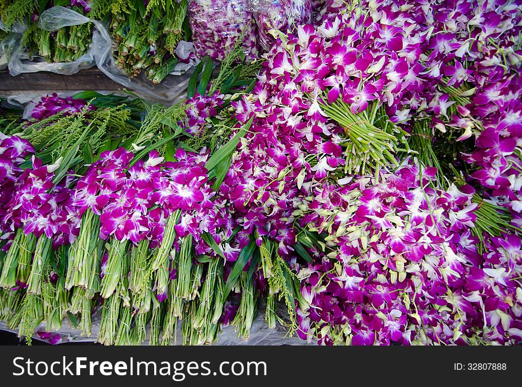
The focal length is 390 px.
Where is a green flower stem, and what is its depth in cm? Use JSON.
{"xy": [84, 253], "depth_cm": 87.0}
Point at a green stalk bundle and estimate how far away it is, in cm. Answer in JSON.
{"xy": [366, 137], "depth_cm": 74.1}
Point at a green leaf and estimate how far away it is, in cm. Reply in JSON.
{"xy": [239, 266], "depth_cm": 91.9}
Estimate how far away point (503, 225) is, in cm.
78.2
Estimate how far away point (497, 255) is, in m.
0.74
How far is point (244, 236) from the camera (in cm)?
95.4
